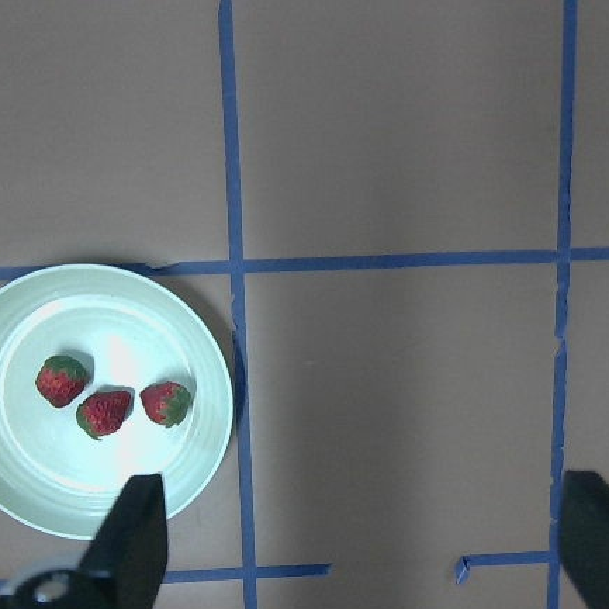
how far the plate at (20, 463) from gripper fingers The distance separating the plate from the fingertips is 38.9 cm.
